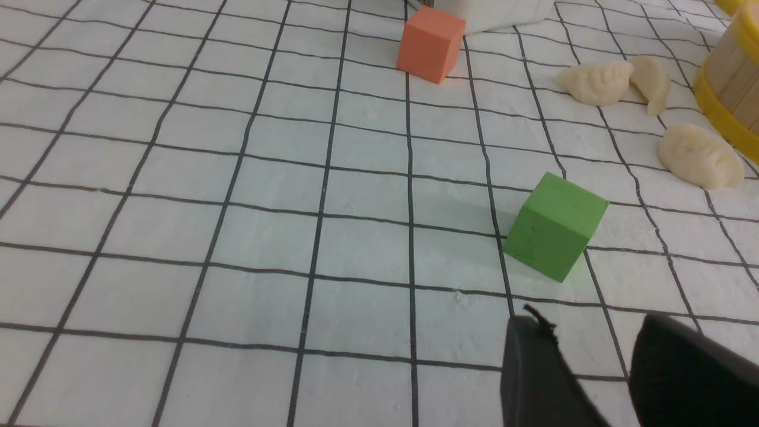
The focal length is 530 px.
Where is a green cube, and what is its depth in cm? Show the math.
Position in the image: (562, 211)
Edges: (533, 267), (575, 185)
Span in pixels = sqrt((575 - 533)^2 + (267 - 185)^2) = 92 px
True span: about 4.6 cm
Distance from the camera = focal length * true span / span in pixels = 530 * 4.6 / 92 = 26.5 cm
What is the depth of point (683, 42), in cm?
50.0
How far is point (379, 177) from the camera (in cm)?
30.3
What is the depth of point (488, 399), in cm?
21.8
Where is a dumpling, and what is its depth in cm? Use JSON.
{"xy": [699, 158], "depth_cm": 34.8}
